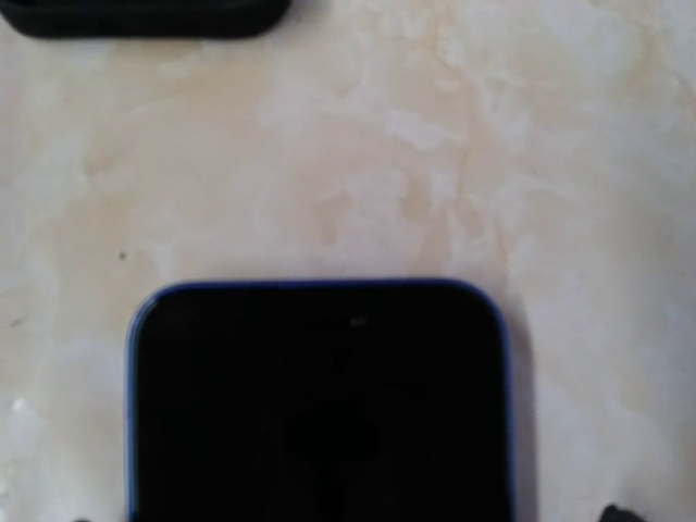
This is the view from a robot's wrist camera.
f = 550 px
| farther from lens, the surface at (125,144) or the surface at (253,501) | surface at (125,144) |
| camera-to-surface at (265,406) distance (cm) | 9.8 |
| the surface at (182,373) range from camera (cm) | 9.9 |
